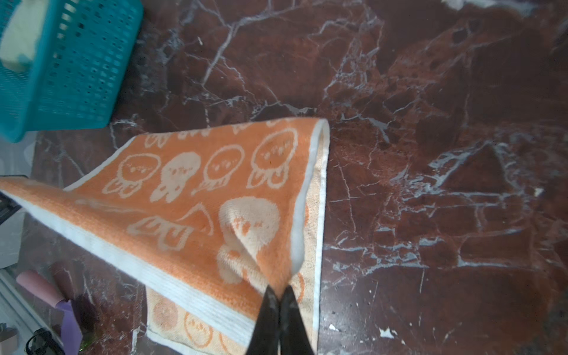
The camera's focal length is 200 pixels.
Which one is farther, camera-wise: the spot at pixel (80, 13) or the spot at pixel (492, 182)?
Answer:
spot at pixel (80, 13)
what is distance of the spot at pixel (330, 139) to the camera
Measure in centimeters. Round it.
Answer:
21
The spot at pixel (335, 276) is how far from the camera (centimeters)? Round it.
Answer:
21
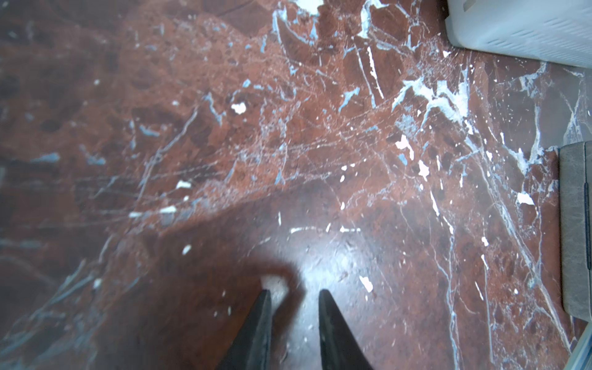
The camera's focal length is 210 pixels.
Which one is farther, camera-wise: the spot at pixel (524, 288) or the spot at pixel (113, 141)?
Answer:
spot at pixel (524, 288)
what is distance of the spot at pixel (88, 310) to the camera
Measure in centimeters. Round it.
Answer:
8
The spot at pixel (441, 20) is how far from the camera (centimeters)? Round it.
Answer:
17
